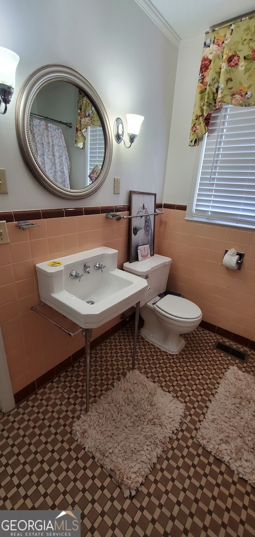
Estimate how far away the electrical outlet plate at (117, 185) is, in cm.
169.4
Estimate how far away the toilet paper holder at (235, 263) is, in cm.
189.6
